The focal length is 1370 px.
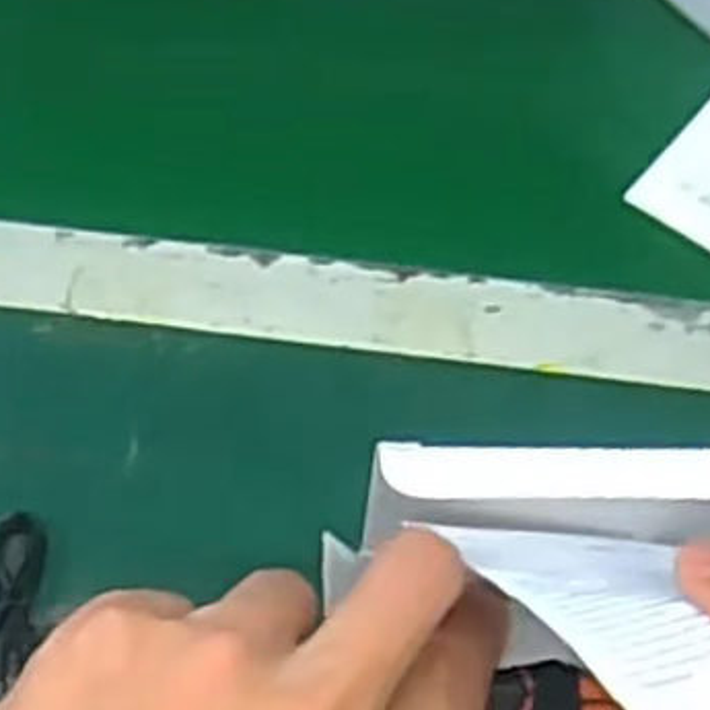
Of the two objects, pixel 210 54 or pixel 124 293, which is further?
pixel 210 54

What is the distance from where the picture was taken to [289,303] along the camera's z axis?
52.7 cm

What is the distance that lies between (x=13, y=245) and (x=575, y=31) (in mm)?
269

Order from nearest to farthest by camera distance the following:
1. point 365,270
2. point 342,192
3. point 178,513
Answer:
point 178,513 → point 365,270 → point 342,192

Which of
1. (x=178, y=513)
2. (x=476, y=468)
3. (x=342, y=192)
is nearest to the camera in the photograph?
(x=476, y=468)

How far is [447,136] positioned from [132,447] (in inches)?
8.59

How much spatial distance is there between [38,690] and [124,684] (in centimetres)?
1.7

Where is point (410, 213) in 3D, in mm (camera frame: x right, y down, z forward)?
(24, -63, 608)

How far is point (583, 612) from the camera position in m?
0.28

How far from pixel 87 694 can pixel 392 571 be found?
6.9cm

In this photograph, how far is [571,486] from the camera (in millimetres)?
316

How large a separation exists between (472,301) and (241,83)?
177 mm

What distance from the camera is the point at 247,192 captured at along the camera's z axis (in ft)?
2.06

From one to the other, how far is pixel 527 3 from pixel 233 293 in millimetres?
209

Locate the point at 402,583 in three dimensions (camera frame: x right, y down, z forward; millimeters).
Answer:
(10, 47, 287)

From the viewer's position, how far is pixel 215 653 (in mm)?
261

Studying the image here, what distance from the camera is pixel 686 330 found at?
536mm

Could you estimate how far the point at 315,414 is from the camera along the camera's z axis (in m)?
0.51

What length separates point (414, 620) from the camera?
0.28 m

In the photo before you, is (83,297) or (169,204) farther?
(169,204)

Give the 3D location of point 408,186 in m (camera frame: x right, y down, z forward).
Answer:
(0.024, -0.076, 0.613)

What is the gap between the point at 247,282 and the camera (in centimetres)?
53.2
